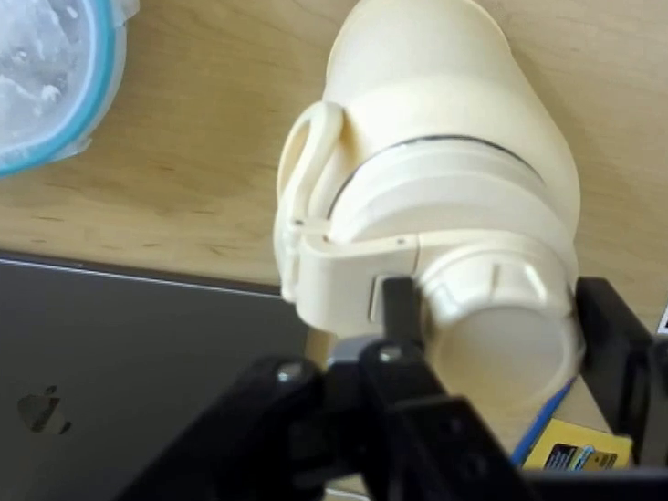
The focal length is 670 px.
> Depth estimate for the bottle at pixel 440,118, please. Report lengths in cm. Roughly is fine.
19 cm.
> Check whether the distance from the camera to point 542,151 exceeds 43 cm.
No.
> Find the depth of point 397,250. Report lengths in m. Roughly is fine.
0.16 m.
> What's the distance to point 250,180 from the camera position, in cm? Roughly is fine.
43 cm.
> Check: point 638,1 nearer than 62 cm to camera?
Yes.
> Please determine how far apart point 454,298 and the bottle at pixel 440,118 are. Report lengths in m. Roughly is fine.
0.06 m.
